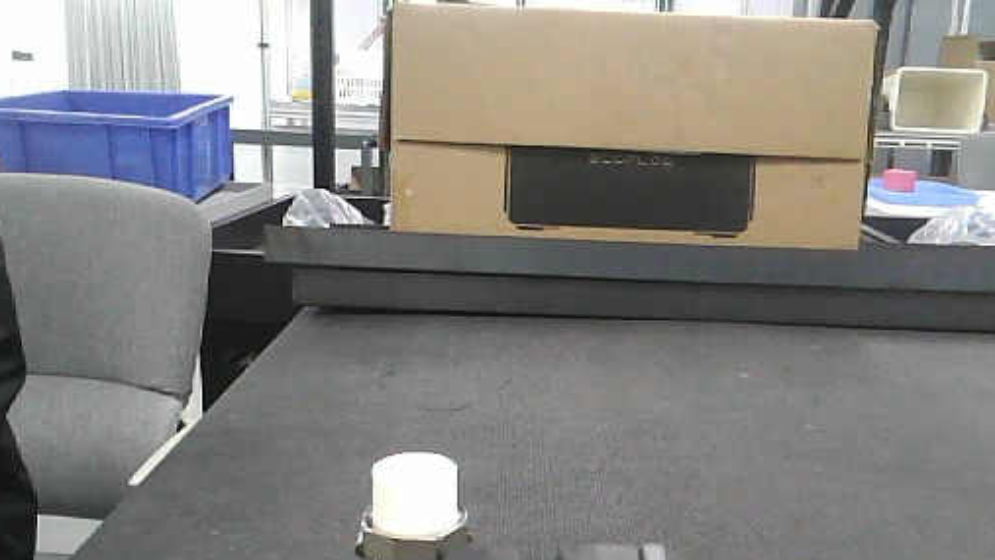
**What's the actual width across the cardboard box at column 540, row 122 in centimetres?**
21.1

**Tell me the distance from the viewpoint to the cardboard box at column 540, row 122. [centimetres]**
92.5

**Determine the length of the cardboard box at column 540, row 122. [centimetres]**
46.1

